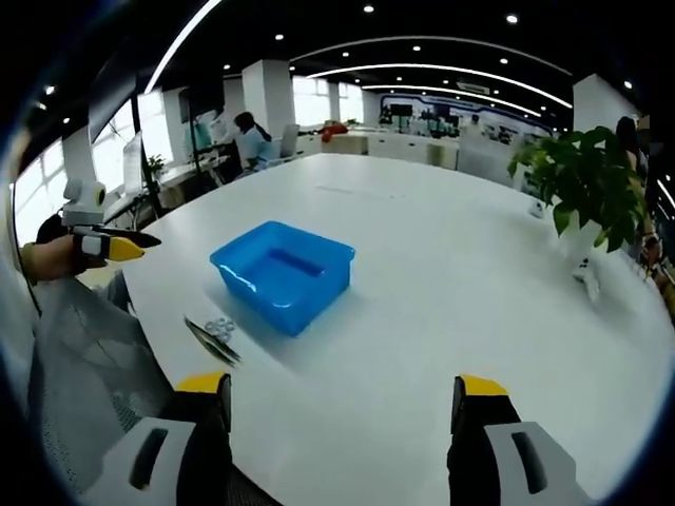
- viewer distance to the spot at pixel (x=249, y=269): 0.320m.
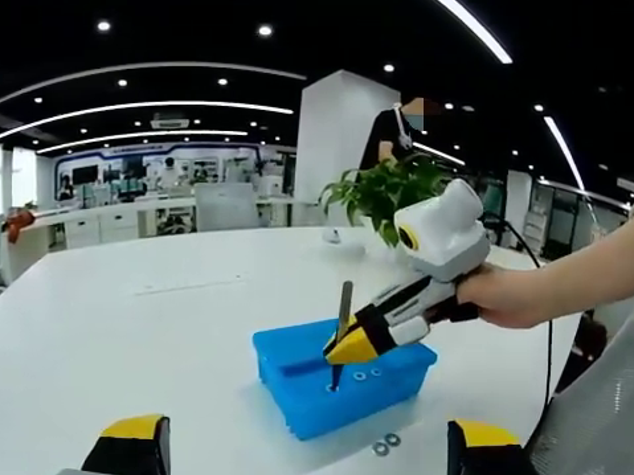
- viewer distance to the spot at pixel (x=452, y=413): 0.230m.
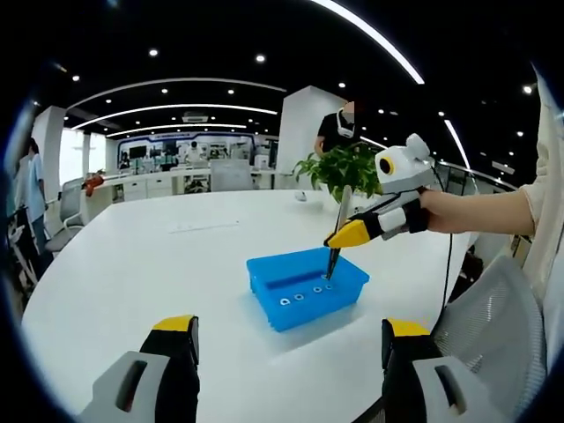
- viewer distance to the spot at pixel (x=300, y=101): 2.832m.
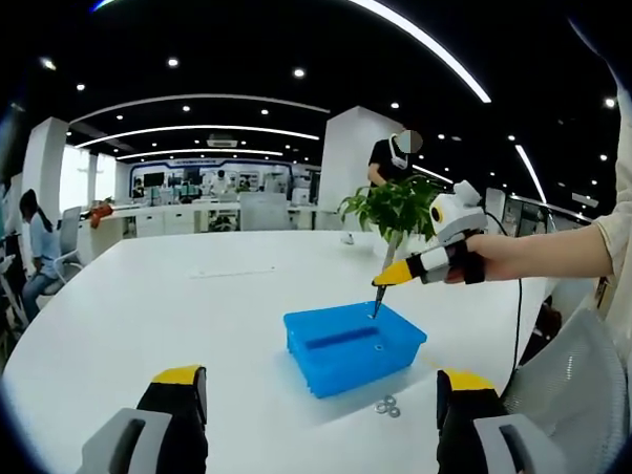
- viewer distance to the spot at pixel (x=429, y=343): 0.308m.
